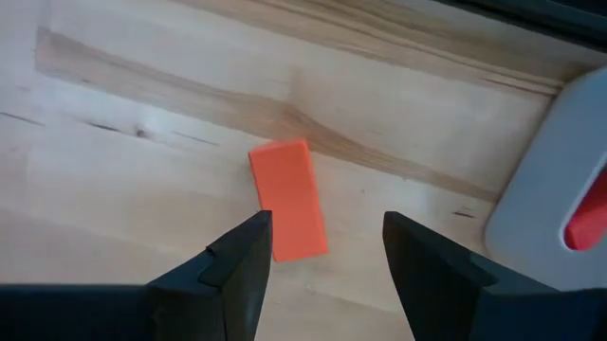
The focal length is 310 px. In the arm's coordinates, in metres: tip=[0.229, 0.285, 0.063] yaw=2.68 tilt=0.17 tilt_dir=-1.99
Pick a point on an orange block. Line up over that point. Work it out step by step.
Orange block: at (281, 162)
Where the gripper would land: (324, 183)
Error right in the image ≈ -0.023 m
Error up in the image ≈ 0.017 m
Image right, in the arm's axes = (cos(yaw), sin(yaw)) = (cos(2.68), sin(2.68)) = (-0.895, 0.445)
Image up, in the arm's axes = (-sin(yaw), cos(yaw)) = (-0.445, -0.895)
Move = error right × image right + error up × image up = -0.023 × (-0.895, 0.445) + 0.017 × (-0.445, -0.895) = (0.013, -0.025) m
Target = tip + move = (0.229, 0.285) + (0.013, -0.025) = (0.242, 0.260) m
Length of the move = √(0.013² + (-0.025)²) = 0.028 m
Lined up before moving (within 0.02 m)? 0.028 ≥ 0.02, so no
